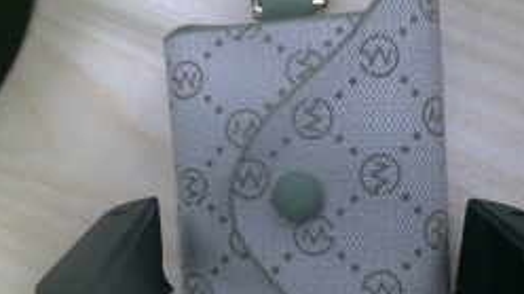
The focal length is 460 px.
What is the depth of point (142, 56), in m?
0.123
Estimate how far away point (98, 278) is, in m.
0.069
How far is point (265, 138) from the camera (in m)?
0.093
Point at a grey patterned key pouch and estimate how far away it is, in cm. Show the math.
Location: (305, 94)
Endpoints: (180, 229), (444, 214)
Span in pixels = sqrt((444 - 180)^2 + (229 - 214)^2) = 264 px
Actual span ≈ 5.8 cm
Distance from the camera = focal length * actual span / span in pixels = 460 * 5.8 / 264 = 10.1 cm
